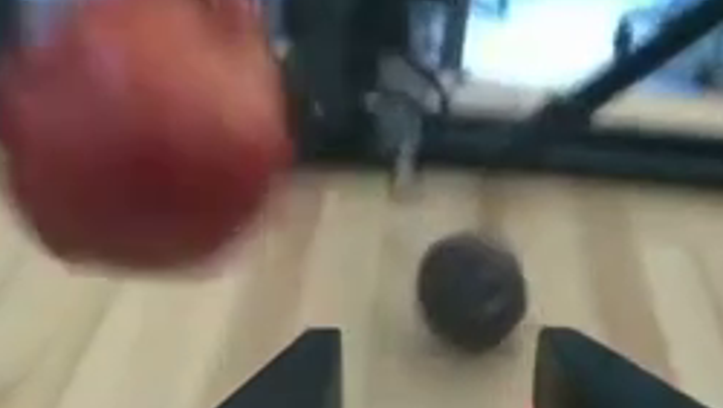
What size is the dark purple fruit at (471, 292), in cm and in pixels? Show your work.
Physical span ≈ 6.8 cm
Opposite edges: (471, 235), (471, 351)
Span in the image = 351 − 235 = 116 px
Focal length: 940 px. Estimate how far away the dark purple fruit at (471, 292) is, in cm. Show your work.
Distance from the camera = focal length × physical span ÷ span in the image = 940 × 6.8 ÷ 116 = 55.1 cm
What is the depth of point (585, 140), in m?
0.775
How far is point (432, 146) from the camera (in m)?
0.751
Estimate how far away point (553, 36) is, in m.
3.485
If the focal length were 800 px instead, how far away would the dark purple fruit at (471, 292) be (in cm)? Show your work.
Distance from the camera = focal length × physical span ÷ span in the image = 800 × 6.8 ÷ 116 = 46.9 cm
